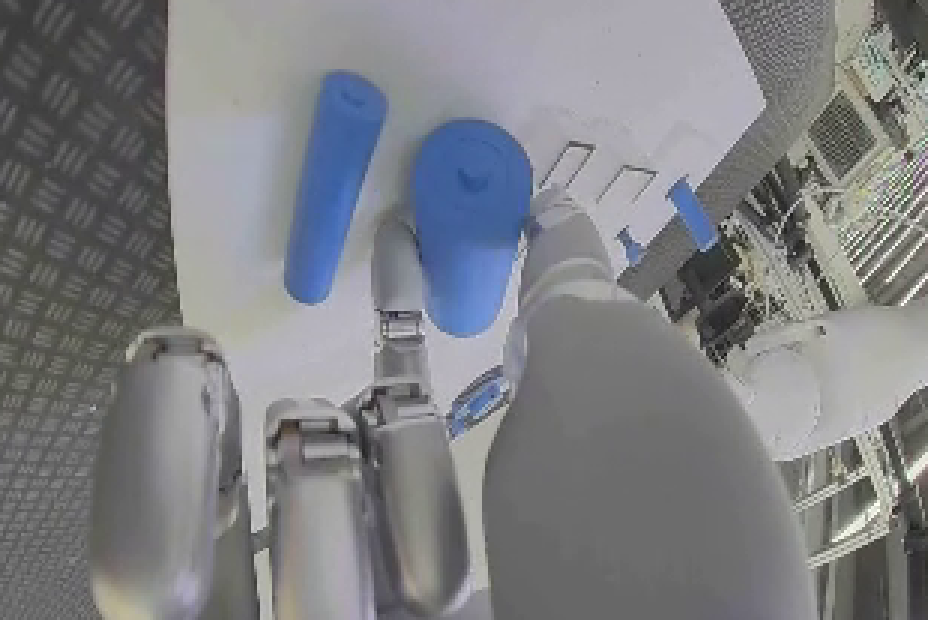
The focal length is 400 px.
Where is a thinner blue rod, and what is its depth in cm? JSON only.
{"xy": [333, 184], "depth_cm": 7.9}
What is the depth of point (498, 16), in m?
0.09
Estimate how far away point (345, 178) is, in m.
0.08
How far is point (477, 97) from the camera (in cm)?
10.5
